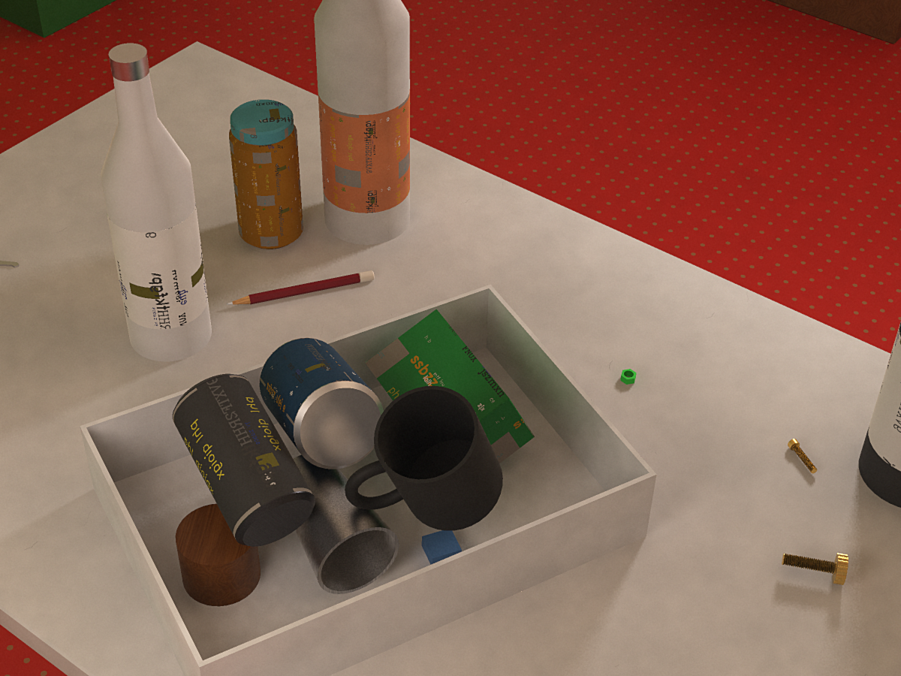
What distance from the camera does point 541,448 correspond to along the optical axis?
4.054 feet

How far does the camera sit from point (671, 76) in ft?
9.442

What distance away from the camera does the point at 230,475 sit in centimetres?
105.7

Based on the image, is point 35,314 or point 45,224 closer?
point 35,314

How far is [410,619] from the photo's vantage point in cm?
107.2

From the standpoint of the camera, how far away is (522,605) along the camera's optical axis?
1.115 metres

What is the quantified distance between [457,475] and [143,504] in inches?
11.81

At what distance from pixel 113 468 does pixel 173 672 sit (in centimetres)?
20.1

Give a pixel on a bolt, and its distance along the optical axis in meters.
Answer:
(821,565), 1.131 meters

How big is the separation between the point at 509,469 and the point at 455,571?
0.173m

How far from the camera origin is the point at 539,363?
1237 millimetres

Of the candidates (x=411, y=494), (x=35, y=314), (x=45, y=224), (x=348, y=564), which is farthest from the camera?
(x=45, y=224)

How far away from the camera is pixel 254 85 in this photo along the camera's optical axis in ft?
5.448

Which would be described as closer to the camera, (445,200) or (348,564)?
(348,564)

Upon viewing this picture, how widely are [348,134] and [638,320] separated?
0.328m

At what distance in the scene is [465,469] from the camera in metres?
1.037

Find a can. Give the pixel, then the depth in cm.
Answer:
[242, 460], 105.9 cm

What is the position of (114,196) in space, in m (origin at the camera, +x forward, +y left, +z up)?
(1.195, 0.281, 0.118)

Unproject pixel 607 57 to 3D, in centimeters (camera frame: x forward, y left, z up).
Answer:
(292.9, -32.2, 57.4)
